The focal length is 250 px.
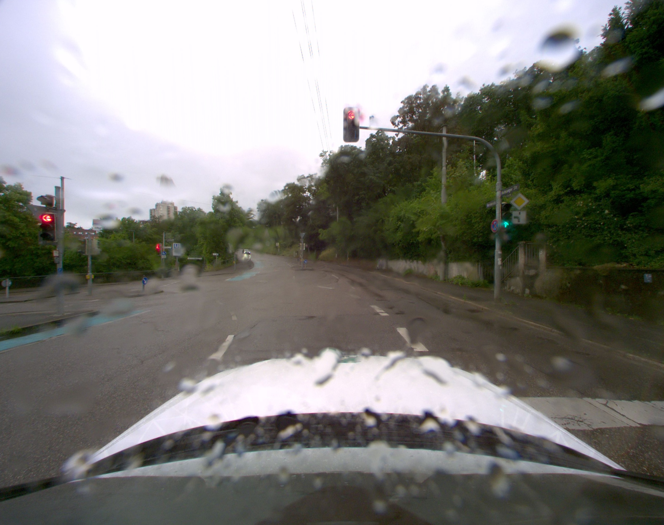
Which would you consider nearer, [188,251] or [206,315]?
[206,315]

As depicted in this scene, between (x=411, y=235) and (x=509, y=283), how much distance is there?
1039cm

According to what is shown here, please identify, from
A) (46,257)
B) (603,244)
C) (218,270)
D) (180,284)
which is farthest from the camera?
(218,270)

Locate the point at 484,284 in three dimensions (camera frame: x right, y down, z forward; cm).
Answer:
(706, 109, 1187)

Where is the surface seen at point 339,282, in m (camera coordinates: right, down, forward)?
(0.20, 1.34, 16.02)

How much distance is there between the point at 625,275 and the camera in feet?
20.1

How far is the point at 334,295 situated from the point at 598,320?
776 centimetres

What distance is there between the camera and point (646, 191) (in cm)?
586

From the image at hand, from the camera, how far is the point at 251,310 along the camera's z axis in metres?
7.96

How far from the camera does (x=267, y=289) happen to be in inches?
515

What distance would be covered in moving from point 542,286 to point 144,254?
31.3 metres

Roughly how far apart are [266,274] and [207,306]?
1496cm

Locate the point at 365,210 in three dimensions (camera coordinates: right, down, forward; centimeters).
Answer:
(366, -643, 3199)

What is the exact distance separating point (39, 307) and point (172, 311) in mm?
7624

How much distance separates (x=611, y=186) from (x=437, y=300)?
5.74 metres

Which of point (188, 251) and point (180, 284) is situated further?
point (188, 251)

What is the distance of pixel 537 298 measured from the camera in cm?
875

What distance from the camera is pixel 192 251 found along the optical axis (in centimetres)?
7161

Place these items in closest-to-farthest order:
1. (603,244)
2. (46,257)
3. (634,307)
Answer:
(634,307) → (603,244) → (46,257)

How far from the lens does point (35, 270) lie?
2167 cm

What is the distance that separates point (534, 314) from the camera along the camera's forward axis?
656 centimetres

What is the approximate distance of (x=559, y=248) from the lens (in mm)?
7919

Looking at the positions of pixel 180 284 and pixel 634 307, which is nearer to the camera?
pixel 634 307
